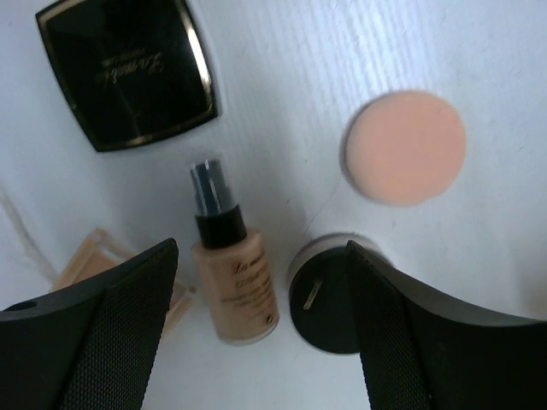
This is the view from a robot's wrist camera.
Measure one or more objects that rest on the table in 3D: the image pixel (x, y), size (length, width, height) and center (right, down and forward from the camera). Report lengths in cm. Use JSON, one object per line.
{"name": "foundation bottle", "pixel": [230, 257], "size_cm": [9.0, 3.3, 3.6], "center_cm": [-2.1, 2.1, 17.1]}

